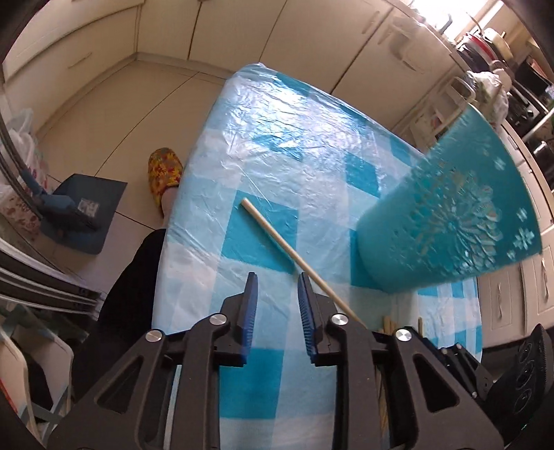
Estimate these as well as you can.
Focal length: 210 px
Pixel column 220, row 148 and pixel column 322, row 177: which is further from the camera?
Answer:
Pixel column 322, row 177.
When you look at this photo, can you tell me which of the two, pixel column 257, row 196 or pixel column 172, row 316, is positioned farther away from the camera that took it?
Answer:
Pixel column 257, row 196.
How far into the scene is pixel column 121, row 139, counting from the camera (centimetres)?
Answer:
Roughly 58 cm.
